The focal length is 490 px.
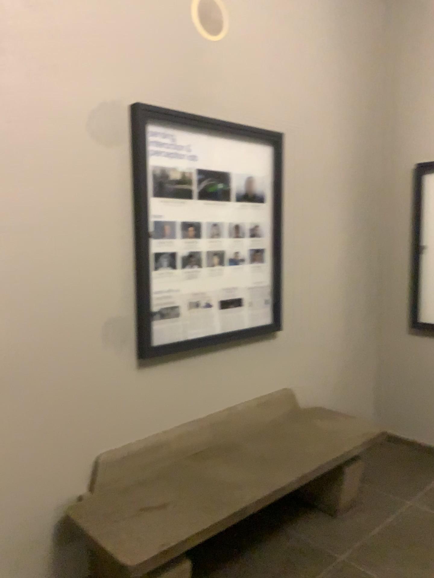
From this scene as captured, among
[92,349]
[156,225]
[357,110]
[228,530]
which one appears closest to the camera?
[92,349]

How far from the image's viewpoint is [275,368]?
292 cm

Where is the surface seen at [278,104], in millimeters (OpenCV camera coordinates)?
(354, -1024, 2781)

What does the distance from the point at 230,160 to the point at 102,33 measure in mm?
855

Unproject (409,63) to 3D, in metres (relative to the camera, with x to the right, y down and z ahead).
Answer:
(1.30, -1.48, 3.29)

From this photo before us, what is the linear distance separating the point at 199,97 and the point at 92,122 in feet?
2.05

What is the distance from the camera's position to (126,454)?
2172mm

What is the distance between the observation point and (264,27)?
2.66 meters

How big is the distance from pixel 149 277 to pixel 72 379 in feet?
1.84

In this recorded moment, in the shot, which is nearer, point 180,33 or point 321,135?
point 180,33

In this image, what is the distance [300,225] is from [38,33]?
1762mm

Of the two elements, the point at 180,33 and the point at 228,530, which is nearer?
the point at 180,33

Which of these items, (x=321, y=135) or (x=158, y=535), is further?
(x=321, y=135)

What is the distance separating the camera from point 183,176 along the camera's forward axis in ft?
7.68

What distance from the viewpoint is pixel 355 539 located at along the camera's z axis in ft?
7.96

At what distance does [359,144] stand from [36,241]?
2409mm

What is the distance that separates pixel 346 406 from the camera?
348 centimetres

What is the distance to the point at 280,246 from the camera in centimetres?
286

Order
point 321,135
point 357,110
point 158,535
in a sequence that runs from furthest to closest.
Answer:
point 357,110 → point 321,135 → point 158,535

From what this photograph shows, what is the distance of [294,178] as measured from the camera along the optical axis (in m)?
2.91

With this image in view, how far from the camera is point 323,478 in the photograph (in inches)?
108

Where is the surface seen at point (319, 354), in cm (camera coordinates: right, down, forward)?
(68, 47, 320)

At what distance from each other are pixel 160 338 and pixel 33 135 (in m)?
1.04
